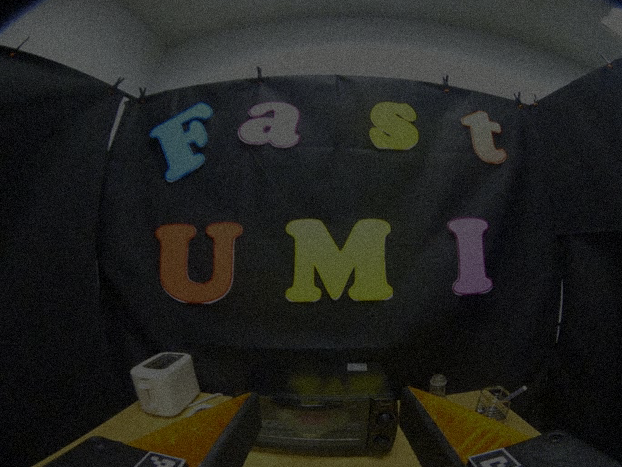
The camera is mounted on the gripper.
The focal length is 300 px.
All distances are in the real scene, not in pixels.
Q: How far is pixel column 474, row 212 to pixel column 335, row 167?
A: roughly 0.530 m
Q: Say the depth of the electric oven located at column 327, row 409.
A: It's 0.458 m away.
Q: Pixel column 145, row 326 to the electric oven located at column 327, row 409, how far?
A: 0.734 m or so.
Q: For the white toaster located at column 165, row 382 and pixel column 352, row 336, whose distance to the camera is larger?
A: The farther one is pixel column 352, row 336.
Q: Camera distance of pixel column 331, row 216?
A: Pixel column 331, row 216 sits about 0.982 m away.
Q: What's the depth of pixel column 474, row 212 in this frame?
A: Roughly 0.926 m from the viewpoint.
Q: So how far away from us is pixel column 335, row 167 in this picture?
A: I'd say 1.016 m.
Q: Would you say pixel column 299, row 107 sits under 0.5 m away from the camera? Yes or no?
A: No
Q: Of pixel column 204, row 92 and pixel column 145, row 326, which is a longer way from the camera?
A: Pixel column 204, row 92.
